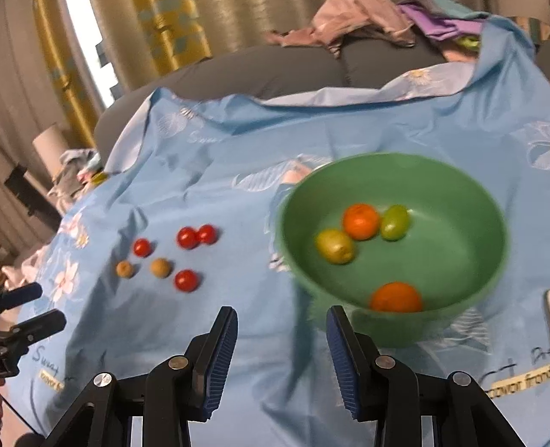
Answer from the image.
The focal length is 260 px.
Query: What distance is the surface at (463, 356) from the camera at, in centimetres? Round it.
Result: Somewhere near 15 centimetres.
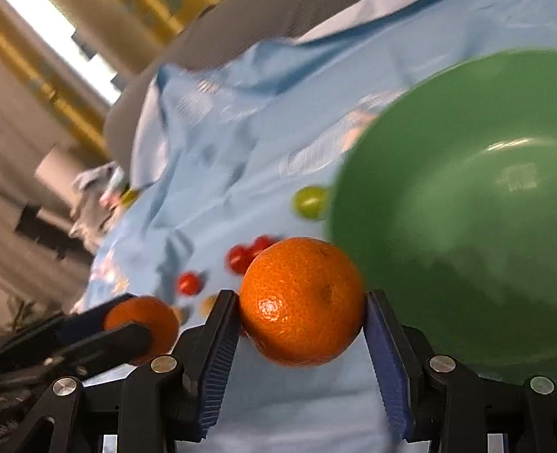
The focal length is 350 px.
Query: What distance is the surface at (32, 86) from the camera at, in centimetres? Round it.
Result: Somewhere near 104 centimetres.
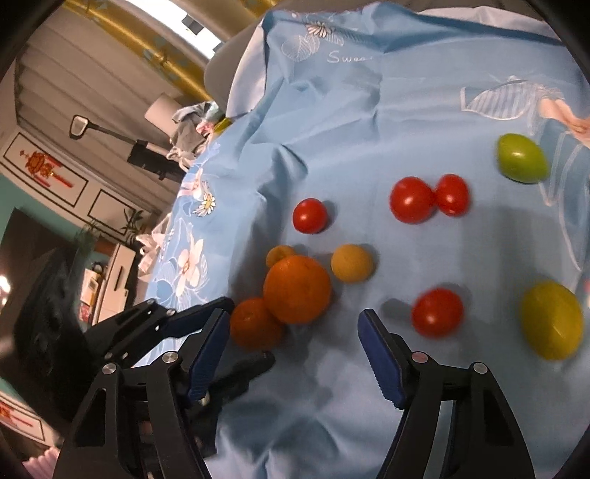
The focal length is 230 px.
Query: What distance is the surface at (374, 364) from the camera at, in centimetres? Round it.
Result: Somewhere near 9 centimetres.
